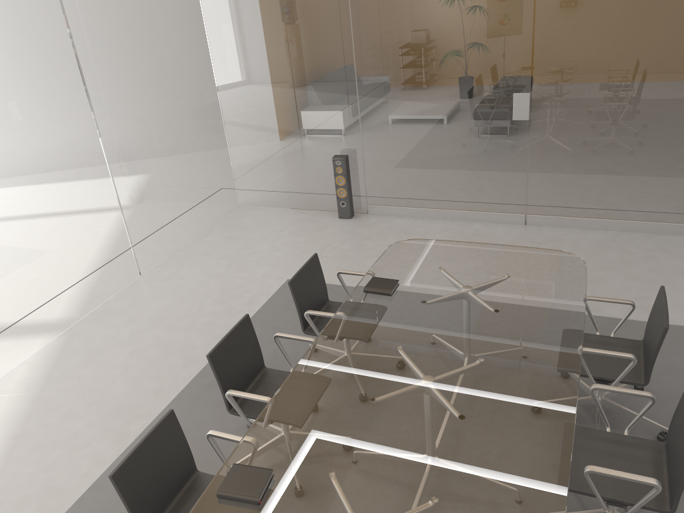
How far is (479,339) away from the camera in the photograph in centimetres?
314

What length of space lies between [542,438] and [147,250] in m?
4.50

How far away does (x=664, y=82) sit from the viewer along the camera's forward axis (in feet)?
16.3

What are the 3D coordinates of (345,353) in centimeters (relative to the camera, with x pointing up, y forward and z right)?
(-51, 315, 2)

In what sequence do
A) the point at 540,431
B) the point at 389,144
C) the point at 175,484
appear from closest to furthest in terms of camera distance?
1. the point at 540,431
2. the point at 175,484
3. the point at 389,144

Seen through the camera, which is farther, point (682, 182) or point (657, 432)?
point (682, 182)

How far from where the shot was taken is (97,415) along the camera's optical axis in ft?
13.2

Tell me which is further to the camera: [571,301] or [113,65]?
[113,65]

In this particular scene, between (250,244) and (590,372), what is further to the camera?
(250,244)

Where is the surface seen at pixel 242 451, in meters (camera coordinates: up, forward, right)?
(-0.85, 2.58, -0.44)

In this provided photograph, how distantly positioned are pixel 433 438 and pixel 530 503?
48 cm

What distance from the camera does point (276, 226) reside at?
6624mm

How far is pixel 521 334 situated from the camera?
3.14 m

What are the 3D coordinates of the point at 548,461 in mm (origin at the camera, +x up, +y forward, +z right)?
(-818, 2366, 823)

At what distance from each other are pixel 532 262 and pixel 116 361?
3.16m

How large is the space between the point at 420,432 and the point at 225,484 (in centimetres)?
85

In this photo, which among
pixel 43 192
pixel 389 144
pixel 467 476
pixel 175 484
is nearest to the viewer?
pixel 467 476

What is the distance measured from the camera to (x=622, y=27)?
4.92 metres

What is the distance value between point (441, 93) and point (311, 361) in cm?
357

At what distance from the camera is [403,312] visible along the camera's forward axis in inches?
136

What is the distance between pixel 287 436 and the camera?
264 cm

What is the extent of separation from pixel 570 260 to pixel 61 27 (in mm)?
4274

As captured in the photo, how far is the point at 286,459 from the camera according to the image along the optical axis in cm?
251
